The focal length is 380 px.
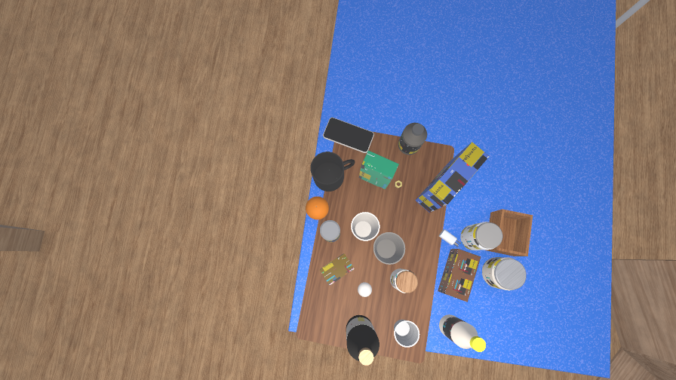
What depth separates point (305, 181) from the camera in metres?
1.792

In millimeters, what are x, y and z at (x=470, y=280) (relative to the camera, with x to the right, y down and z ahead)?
(352, 242, 1009)

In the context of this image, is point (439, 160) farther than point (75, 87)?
No

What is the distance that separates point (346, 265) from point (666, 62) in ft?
6.464

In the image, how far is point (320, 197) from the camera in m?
1.079

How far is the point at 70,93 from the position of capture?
1880mm

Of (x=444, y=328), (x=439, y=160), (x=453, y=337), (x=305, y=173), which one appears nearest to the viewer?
(x=453, y=337)

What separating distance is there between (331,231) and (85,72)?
1698mm

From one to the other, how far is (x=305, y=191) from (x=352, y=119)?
685mm

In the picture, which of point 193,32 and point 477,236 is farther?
point 193,32

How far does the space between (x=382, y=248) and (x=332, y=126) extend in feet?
1.298

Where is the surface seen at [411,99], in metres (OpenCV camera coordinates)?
(0.228, -0.280, 1.177)

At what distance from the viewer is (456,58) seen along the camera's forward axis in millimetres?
1199

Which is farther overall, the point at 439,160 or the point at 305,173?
the point at 305,173

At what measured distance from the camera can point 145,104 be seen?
186.6cm

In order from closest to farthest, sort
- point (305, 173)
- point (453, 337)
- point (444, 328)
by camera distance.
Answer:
point (453, 337)
point (444, 328)
point (305, 173)

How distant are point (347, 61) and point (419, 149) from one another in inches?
14.23

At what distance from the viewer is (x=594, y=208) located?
111.4 cm

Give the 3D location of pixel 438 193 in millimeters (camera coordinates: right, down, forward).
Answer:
(245, 8, 921)

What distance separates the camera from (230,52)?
1.909 meters

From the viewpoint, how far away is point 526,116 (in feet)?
3.820

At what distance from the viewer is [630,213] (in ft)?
5.743

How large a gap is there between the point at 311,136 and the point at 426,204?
2.955ft
